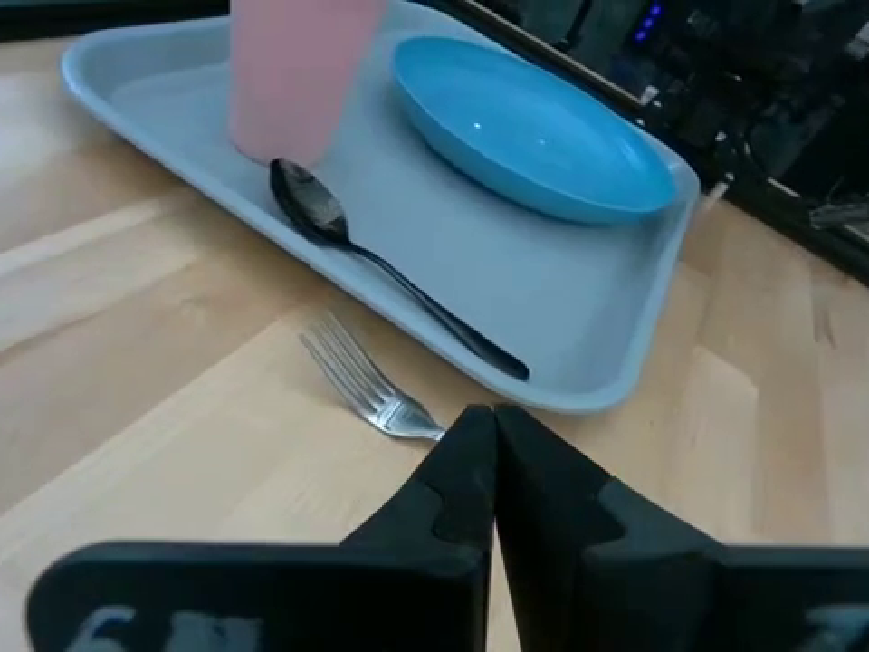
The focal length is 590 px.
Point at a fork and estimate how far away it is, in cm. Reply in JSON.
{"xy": [375, 397], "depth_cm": 25.0}
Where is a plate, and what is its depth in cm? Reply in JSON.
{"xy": [520, 129], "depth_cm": 50.0}
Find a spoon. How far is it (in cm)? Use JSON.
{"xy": [306, 200], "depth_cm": 30.6}
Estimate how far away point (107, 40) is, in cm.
31.5
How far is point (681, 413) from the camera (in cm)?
32.4
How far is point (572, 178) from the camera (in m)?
0.47
